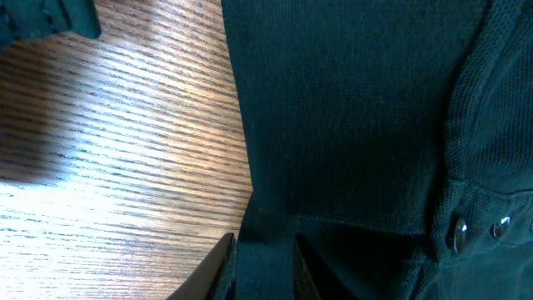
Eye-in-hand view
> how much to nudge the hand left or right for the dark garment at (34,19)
Left: 0.043 m
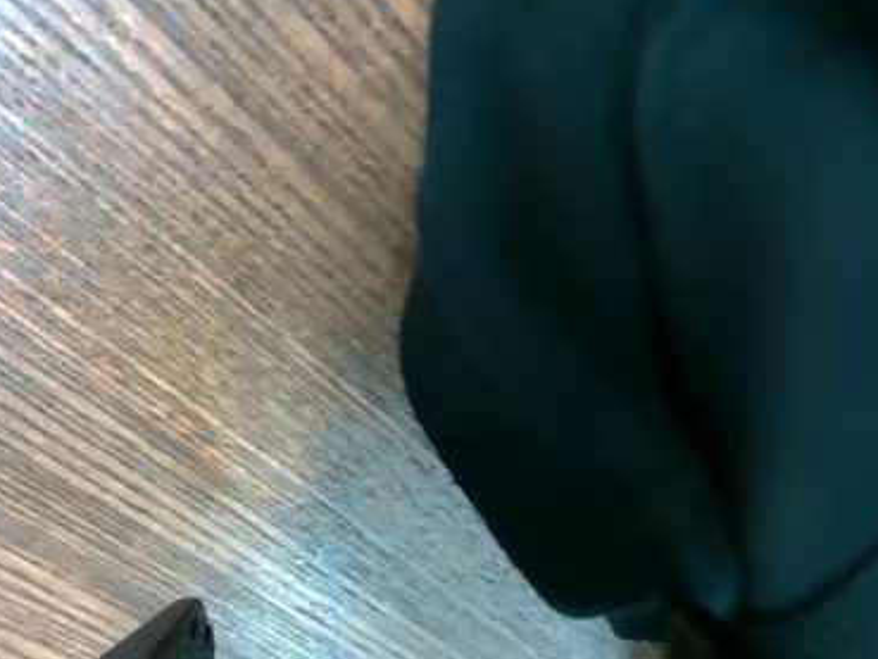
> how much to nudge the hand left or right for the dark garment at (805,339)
Right: 0.050 m
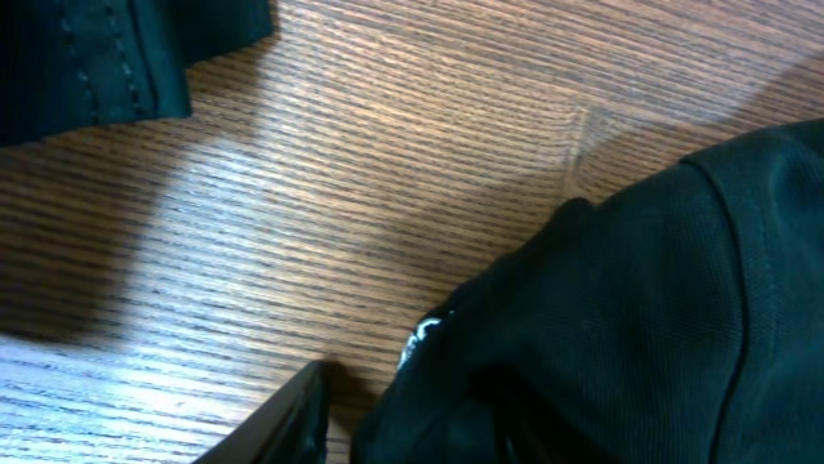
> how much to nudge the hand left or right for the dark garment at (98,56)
Left: 0.048 m
